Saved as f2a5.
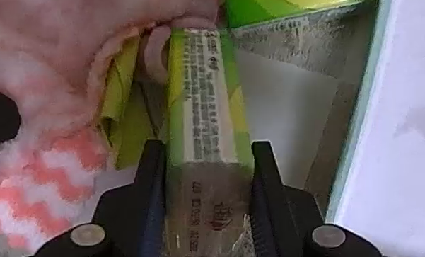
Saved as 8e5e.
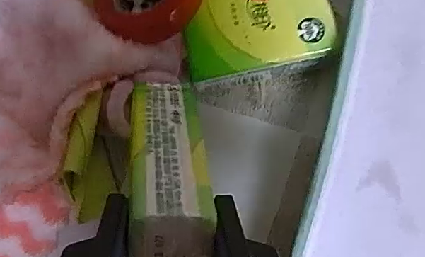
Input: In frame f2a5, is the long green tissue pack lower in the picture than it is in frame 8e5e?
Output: No.
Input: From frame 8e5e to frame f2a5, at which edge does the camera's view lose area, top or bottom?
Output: Top.
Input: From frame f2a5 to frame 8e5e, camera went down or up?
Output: Up.
